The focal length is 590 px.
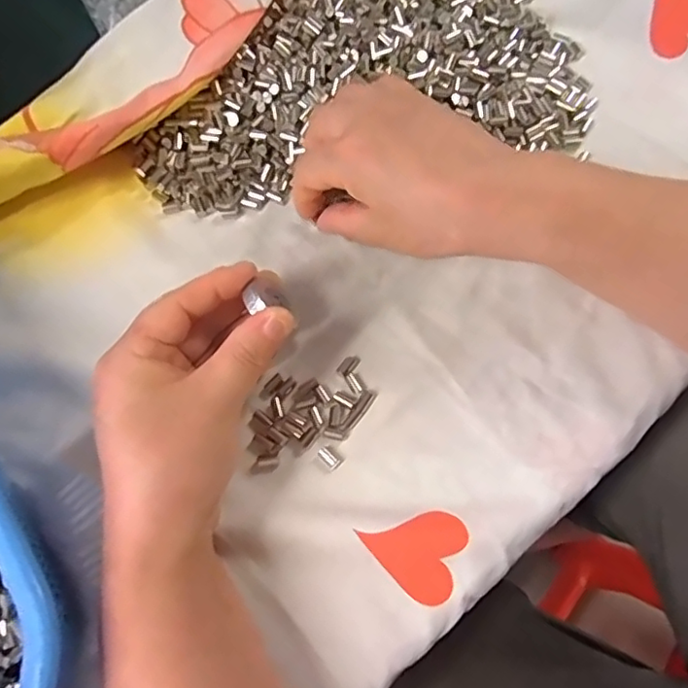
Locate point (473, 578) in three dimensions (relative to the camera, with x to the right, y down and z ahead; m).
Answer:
(0.060, 0.108, 0.271)

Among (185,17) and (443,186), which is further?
(185,17)

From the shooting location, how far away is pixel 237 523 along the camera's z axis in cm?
27.7

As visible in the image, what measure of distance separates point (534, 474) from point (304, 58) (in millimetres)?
273

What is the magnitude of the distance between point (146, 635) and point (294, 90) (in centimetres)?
29.2

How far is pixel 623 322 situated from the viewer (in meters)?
0.307

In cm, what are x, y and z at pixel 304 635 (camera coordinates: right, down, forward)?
(-1.8, 13.2, 26.7)

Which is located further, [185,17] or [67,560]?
[185,17]

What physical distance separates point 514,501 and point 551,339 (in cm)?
8.7

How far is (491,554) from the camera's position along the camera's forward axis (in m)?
0.270

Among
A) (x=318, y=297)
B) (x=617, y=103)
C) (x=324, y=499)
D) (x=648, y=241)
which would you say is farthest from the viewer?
(x=617, y=103)

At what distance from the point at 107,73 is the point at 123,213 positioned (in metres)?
0.086

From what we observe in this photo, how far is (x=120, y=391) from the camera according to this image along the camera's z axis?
23.5cm

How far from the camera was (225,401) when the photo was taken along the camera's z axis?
244 millimetres

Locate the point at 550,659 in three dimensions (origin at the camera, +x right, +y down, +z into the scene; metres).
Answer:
(0.139, 0.212, 0.396)

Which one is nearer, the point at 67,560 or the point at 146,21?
the point at 67,560

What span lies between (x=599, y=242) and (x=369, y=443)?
0.462 ft

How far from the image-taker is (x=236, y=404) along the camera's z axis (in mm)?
246

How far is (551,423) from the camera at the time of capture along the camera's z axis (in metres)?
0.295

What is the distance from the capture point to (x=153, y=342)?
9.72 inches

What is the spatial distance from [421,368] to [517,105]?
0.173 m

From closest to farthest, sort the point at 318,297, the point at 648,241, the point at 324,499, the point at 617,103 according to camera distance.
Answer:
the point at 648,241 < the point at 324,499 < the point at 318,297 < the point at 617,103

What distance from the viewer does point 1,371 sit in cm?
31.0
